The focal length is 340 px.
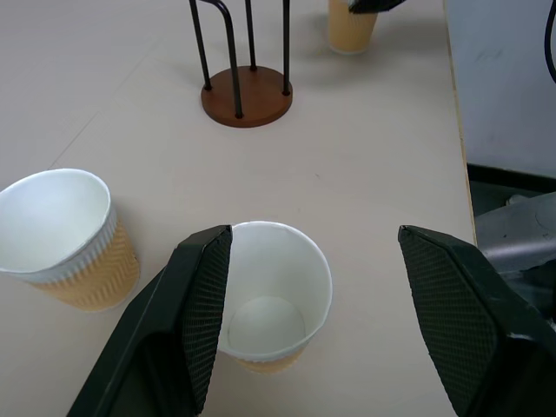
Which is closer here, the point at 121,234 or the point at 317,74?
the point at 121,234

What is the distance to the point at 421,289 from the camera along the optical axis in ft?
0.294

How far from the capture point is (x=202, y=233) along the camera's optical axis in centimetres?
9.2

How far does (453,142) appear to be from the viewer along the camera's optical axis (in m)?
0.338

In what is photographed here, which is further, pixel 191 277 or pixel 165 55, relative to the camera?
pixel 165 55

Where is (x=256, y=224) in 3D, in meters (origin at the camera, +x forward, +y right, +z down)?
(0.181, -0.011, 0.007)

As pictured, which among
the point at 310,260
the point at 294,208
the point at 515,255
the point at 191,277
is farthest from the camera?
the point at 515,255

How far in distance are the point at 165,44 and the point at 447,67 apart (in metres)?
0.359

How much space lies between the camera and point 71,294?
195 mm

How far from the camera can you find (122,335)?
61 mm

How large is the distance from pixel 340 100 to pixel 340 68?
5.9cm

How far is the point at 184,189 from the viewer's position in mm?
314

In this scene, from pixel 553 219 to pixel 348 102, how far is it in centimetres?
28.2

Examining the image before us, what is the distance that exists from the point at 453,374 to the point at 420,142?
30.5 cm

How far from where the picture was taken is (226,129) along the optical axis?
35.7 cm

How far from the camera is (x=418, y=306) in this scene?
0.092m

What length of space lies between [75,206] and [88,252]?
55 millimetres

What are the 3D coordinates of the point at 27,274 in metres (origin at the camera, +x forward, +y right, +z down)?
(0.164, -0.122, 0.031)

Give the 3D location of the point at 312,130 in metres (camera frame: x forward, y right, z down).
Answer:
(0.353, 0.035, -0.083)

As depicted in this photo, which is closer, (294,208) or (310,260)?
(310,260)

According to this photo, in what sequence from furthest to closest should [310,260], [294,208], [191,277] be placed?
[294,208]
[310,260]
[191,277]

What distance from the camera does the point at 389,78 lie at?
39.7cm

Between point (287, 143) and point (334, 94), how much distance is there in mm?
93
